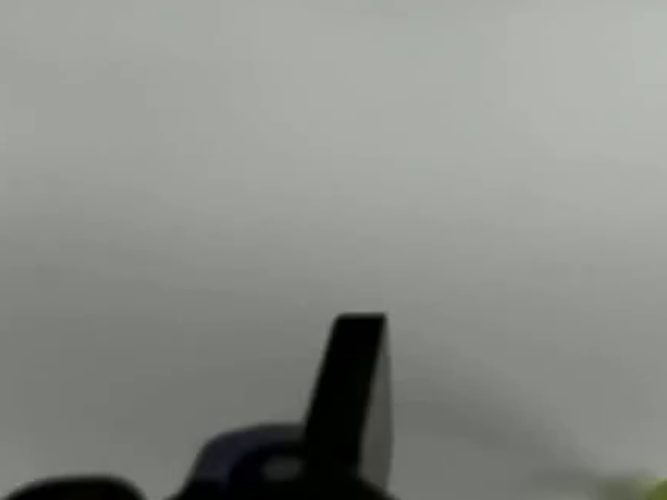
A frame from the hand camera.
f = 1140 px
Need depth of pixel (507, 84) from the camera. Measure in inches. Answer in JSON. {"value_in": 19.5}
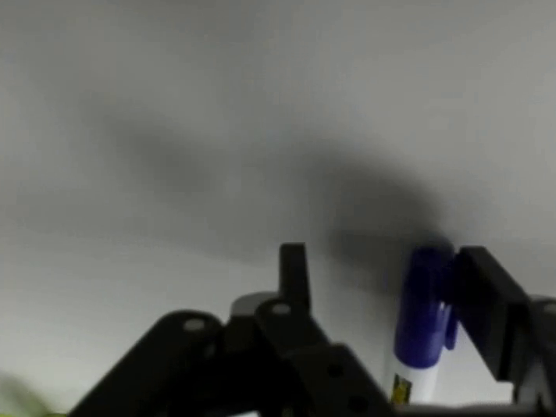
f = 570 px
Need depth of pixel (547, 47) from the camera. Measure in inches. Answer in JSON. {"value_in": 5.8}
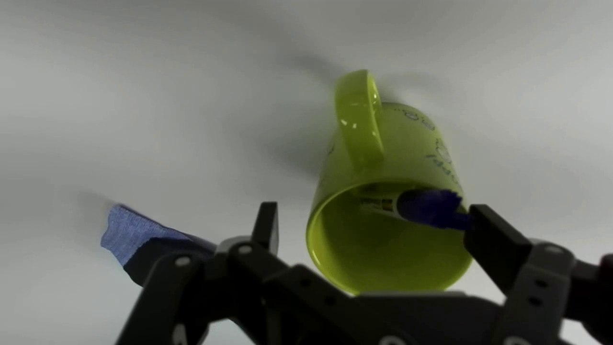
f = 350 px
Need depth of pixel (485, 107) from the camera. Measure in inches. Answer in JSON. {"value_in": 9.2}
